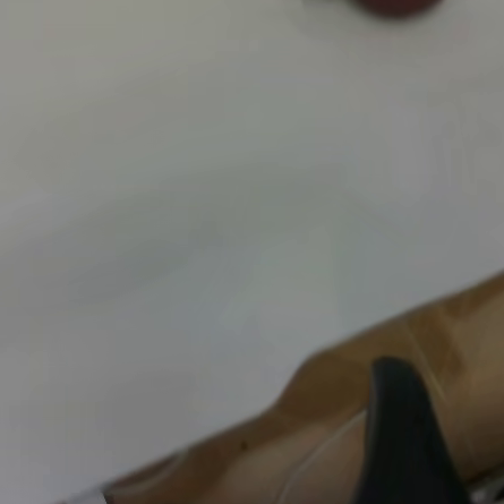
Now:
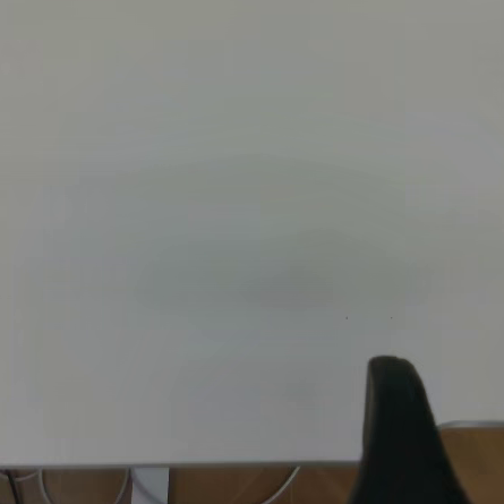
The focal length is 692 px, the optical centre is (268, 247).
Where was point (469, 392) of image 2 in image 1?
[326, 319]
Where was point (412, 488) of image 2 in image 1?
on the gripper
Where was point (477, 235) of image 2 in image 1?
[286, 171]
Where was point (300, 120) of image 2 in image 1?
[80, 113]
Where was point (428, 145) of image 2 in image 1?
[213, 98]
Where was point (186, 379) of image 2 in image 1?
[65, 416]
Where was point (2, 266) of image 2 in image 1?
out of view
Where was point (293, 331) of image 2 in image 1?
[152, 327]
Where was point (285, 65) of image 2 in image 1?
[42, 59]
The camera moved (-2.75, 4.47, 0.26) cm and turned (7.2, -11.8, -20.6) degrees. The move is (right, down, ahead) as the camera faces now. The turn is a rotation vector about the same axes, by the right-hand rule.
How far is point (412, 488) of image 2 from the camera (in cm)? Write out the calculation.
Match in image 1: it moves with the camera, so can't triangulate
Estimated depth: about 8.5 cm
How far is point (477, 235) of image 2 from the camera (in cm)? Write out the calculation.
Match in image 1: (286, 171)
Lens distortion: small
Corrected for the turn = (286, 171) rotated by (-7.2, 11.8, 20.6) degrees = (439, 293)
Disparity in y = 293 - 235 = 58 px
Pixels from centre = 293 - 247 = 46 px
Depth = (focal length * move down - pixels from centre * move ahead) / disparity = (692 * 4.47 - 46 * 0.26) / 58 = (3093.24 - 11.96) / 58 = 3081.28 / 58 = 53.1 cm
